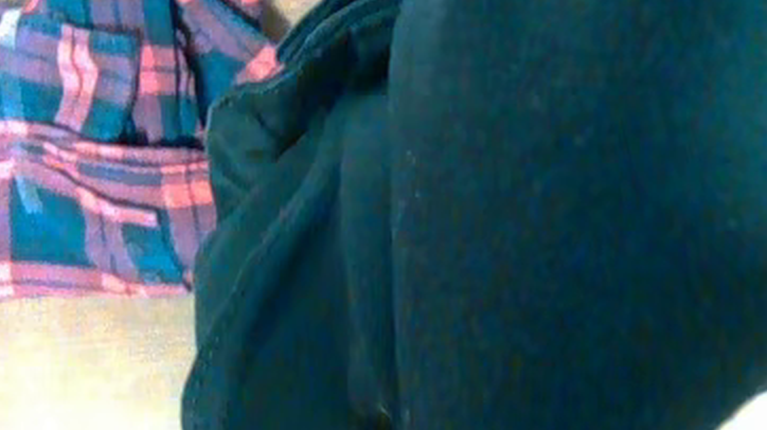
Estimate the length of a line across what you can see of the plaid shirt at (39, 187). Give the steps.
Real size ≈ 17.8 cm
Endpoints: (27, 0), (47, 296)
Apparent size = √((47 - 27)² + (296 - 0)²) = 297 px
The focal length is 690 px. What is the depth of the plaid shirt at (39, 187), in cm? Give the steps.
Distance = focal length × real size / apparent size = 690 × 17.8 / 297 = 41.4 cm
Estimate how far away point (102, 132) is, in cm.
38.2
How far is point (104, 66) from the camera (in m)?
0.382
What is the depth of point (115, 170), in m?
0.378
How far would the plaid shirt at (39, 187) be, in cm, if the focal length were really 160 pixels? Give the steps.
Distance = focal length × real size / apparent size = 160 × 17.8 / 297 = 9.6 cm
